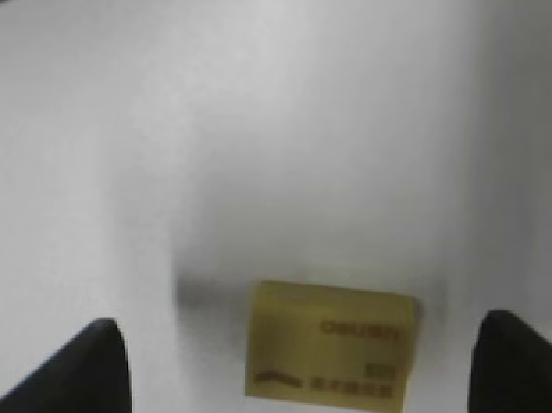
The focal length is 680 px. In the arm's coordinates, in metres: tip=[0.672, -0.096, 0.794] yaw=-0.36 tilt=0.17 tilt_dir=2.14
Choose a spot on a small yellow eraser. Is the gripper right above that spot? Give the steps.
Small yellow eraser: pixel (328, 345)
Going straight down, the gripper lands at: (308, 344)
Gap right in the image: about 0.003 m
Gap up in the image: about 0.000 m
Image right, in the arm's axes = (cos(yaw), sin(yaw)) = (cos(-0.36), sin(-0.36)) = (0.936, -0.352)
Image up, in the arm's axes = (-sin(yaw), cos(yaw)) = (0.352, 0.936)
Move = gap right * image right + gap up * image up = 0.003 * (0.936, -0.352) + 0.000 * (0.352, 0.936) = (0.003, -0.001) m
Target = tip + move = (0.672, -0.096) + (0.003, -0.001) = (0.675, -0.097) m
Distance to move = sqrt(0.003^2 + (-0.001)^2) = 0.003 m
Lined up (within 0.02 m)? 0.003 < 0.02, so yes
